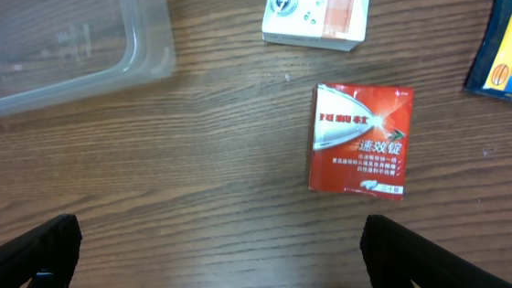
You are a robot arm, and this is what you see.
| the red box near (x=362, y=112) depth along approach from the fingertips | 5.5 in |
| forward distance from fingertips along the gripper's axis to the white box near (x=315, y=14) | 6.7 in |
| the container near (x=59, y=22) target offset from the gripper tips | Left: 6.8 in / up: 1.5 in / forward: 10.4 in |
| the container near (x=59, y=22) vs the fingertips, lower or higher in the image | Higher |
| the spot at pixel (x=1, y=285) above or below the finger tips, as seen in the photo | Below |
